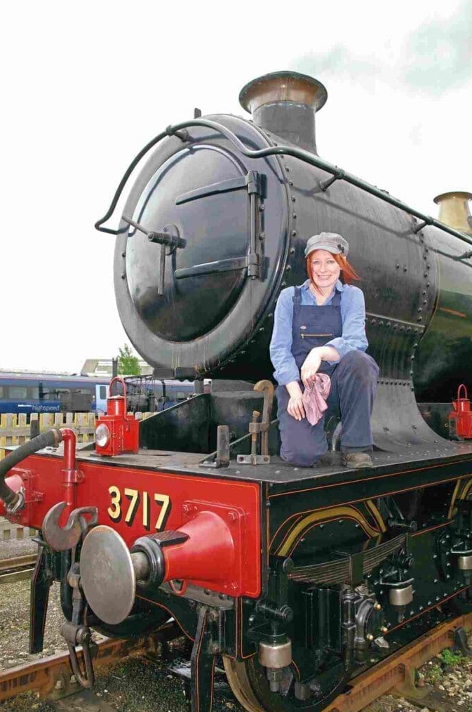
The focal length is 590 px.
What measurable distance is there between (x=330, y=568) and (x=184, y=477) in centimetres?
74

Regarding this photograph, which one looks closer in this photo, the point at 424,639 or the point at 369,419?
the point at 369,419

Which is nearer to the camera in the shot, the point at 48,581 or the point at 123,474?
the point at 123,474

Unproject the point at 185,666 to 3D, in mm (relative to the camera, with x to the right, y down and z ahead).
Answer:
(-282, 1727, 3275)

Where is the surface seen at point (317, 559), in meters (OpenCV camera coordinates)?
(0.34, 0.84, 2.42)

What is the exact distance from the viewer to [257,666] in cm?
234

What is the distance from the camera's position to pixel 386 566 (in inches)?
113

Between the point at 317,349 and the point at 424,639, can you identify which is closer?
the point at 317,349

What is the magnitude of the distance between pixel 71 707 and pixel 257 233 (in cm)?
244

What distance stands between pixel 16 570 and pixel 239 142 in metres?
4.22

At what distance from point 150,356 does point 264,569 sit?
1.64 meters

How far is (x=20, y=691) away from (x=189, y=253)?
2314 mm

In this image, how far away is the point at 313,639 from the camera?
7.89ft

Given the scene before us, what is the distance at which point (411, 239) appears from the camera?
11.3ft

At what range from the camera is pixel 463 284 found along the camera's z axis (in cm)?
384

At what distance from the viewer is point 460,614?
3821 millimetres

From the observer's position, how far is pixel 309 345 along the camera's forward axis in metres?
2.48

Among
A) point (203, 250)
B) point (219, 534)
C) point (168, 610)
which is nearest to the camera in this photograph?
point (219, 534)

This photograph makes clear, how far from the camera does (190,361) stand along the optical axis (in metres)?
3.03

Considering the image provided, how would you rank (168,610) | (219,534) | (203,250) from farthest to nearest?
(203,250)
(168,610)
(219,534)

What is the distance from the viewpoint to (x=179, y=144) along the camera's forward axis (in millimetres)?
3349

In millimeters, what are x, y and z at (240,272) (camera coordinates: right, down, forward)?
(20, -394, 2779)

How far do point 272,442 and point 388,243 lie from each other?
4.43 ft
